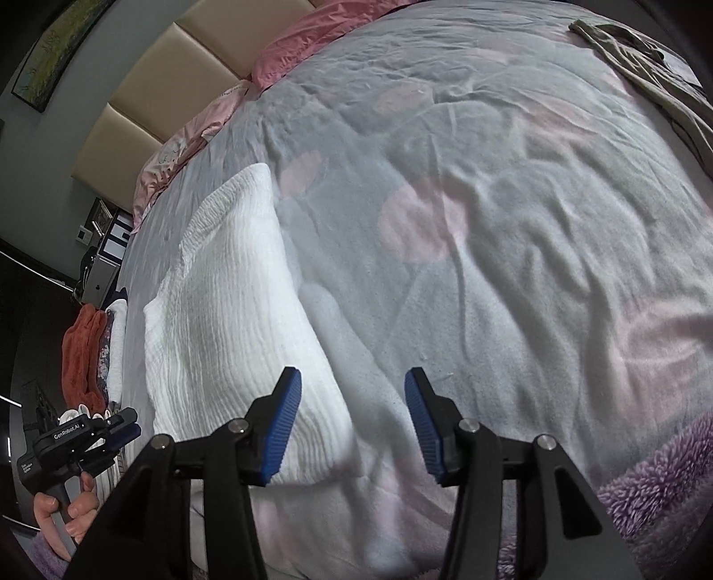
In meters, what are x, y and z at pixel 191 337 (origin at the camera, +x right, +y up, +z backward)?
(-0.145, -0.032, -0.215)

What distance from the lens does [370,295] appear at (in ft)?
0.592

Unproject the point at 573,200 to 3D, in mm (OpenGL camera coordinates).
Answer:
(138, 63, -121)

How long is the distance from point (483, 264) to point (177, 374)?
0.268 meters

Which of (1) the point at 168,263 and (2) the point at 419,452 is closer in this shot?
(2) the point at 419,452

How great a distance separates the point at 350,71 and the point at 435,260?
429 millimetres

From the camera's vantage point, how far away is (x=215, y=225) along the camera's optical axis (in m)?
0.277

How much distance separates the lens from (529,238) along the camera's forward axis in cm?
13.3

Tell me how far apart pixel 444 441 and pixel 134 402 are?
52.8 cm

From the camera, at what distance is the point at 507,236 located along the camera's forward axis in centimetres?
14.1

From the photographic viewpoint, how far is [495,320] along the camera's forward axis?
13.3 centimetres

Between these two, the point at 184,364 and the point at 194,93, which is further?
the point at 194,93

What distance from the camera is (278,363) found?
15.4 centimetres

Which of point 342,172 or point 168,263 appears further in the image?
point 168,263

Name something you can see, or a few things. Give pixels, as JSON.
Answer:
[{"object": "olive garment", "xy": [645, 67]}]

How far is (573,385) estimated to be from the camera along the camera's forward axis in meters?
0.099

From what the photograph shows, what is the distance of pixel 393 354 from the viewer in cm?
15.8

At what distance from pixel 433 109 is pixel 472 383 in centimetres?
24.6
